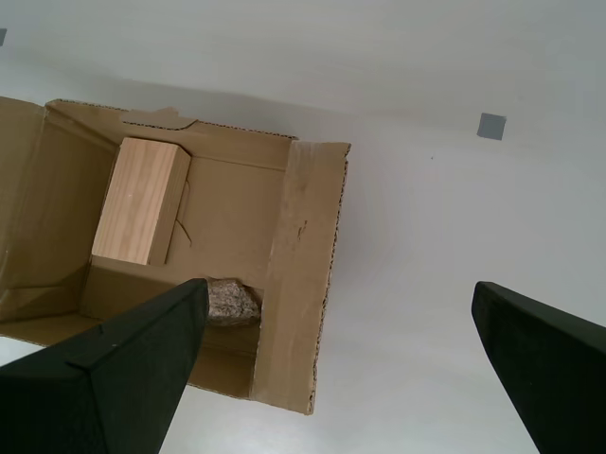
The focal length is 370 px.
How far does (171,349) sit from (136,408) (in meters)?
0.015

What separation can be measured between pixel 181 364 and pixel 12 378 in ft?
0.147

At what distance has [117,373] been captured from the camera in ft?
0.210

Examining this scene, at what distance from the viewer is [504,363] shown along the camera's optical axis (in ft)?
0.303

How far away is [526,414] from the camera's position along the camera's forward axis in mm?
85

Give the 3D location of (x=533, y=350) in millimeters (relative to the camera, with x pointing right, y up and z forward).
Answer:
(50, -27, 82)

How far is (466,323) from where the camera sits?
0.353m

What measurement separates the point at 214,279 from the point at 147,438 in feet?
1.016

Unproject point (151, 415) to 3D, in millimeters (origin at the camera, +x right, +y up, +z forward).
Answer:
(-33, -39, 76)

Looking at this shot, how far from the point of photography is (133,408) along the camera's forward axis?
7.0cm

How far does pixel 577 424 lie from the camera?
71mm

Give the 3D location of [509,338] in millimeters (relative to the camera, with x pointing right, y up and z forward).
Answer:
(48, -27, 90)

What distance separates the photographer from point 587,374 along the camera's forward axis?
0.226 ft

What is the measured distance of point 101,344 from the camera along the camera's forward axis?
0.214ft

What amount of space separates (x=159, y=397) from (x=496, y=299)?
84mm

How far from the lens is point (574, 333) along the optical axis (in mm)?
72
